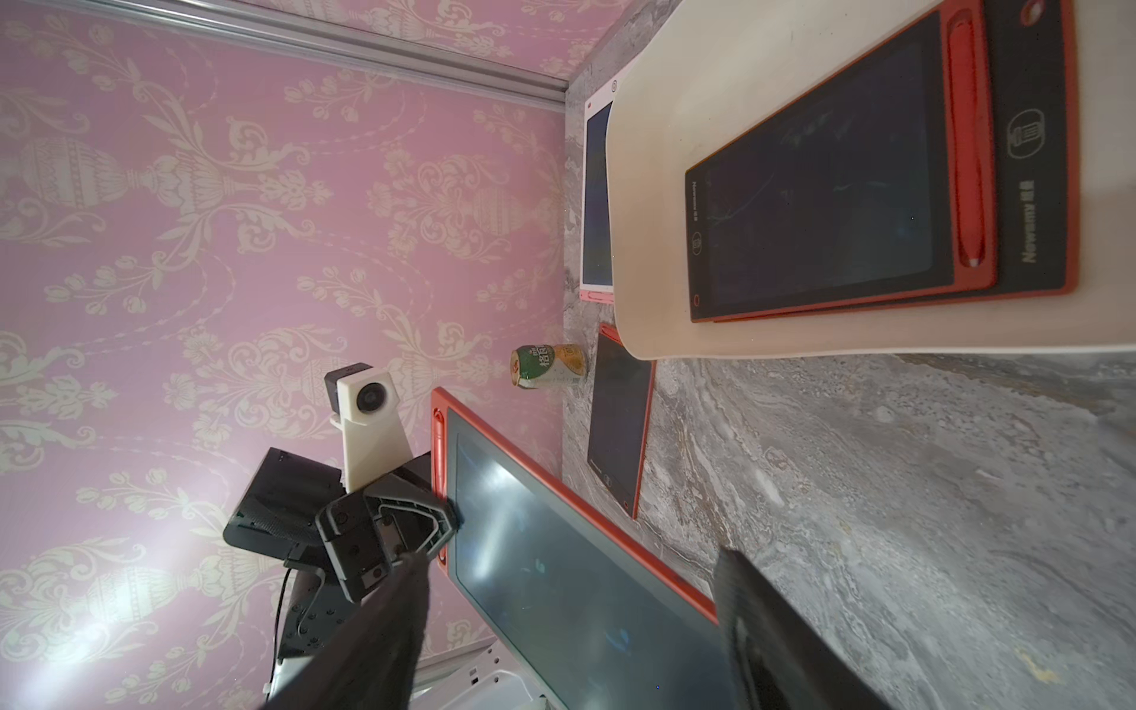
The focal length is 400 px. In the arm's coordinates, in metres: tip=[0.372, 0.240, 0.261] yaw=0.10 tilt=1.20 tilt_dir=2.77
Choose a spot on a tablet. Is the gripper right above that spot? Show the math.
Tablet: pixel (842, 208)
Where the gripper would land: (1040, 458)
Offset right in the image ≈ -0.087 m
Offset up in the image ≈ 0.135 m
Image right, in the arm's axes = (cos(yaw), sin(yaw)) = (cos(0.10), sin(0.10)) = (0.995, 0.100)
Image up, in the arm's axes = (-sin(yaw), cos(yaw)) = (-0.100, 0.995)
Move = offset right · image right + offset up · image up = -0.087 · (0.995, 0.100) + 0.135 · (-0.100, 0.995) = (-0.100, 0.126) m
New position = tip + move = (0.372, 0.240) + (-0.100, 0.126) = (0.272, 0.366) m
Distance to move = √((-0.100)² + 0.126²) = 0.161 m
Lined up (within 0.02 m)? 0.161 ≥ 0.02, so no
